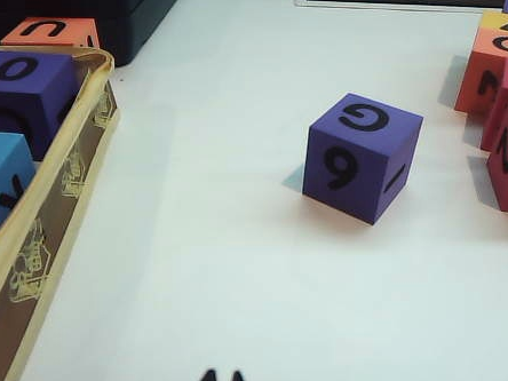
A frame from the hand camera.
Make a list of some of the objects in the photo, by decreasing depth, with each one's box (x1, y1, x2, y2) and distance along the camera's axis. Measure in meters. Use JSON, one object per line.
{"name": "orange cube", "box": [0, 17, 100, 47], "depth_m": 0.374}
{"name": "purple cube", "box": [303, 94, 423, 224], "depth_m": 0.283}

